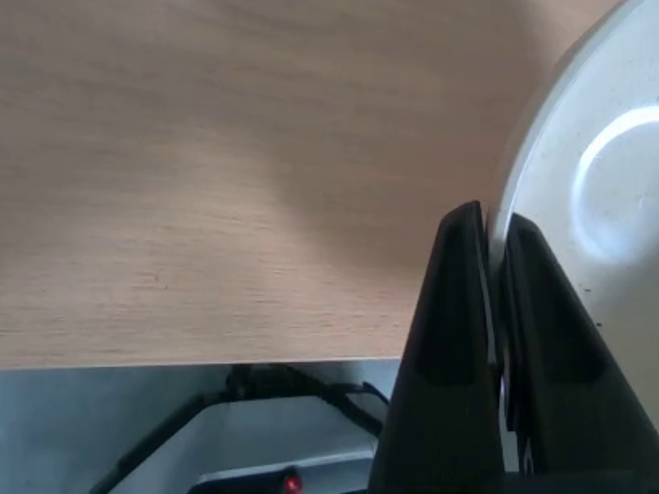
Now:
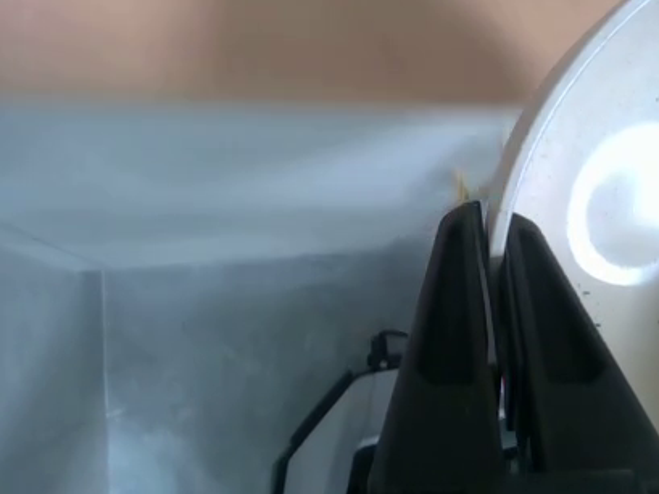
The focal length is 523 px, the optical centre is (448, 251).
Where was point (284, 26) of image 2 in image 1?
[79, 202]
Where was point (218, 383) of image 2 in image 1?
[43, 398]
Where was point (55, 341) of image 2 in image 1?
out of view
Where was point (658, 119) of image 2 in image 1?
moved
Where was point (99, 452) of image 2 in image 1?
out of view
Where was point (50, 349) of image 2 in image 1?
out of view
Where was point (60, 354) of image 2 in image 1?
out of view
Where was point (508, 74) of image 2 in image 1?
[382, 265]
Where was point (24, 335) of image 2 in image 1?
out of view
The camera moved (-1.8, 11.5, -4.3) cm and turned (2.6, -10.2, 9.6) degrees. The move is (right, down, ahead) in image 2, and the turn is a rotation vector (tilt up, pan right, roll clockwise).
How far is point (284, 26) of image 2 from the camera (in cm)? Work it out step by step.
Match in image 1: (79, 202)
Lens distortion: small
With the camera's turn undone = (79, 202) rotated by (-2.6, 10.2, -9.6) degrees = (203, 278)
Disparity in y = 278 - 26 = 252 px
Pixels from centre = 278 - 251 = 27 px
Depth = (focal length * move down - pixels from centre * move ahead) / disparity = (523 * 11.5 - 27 * (-4.3)) / 252 = (6014.5 - (-116.1)) / 252 = 6130.6 / 252 = 24.3 cm
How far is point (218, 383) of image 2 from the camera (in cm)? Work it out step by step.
Match in image 1: (43, 398)
Lens distortion: too large to triangulate
Depth ~ 89.1 cm
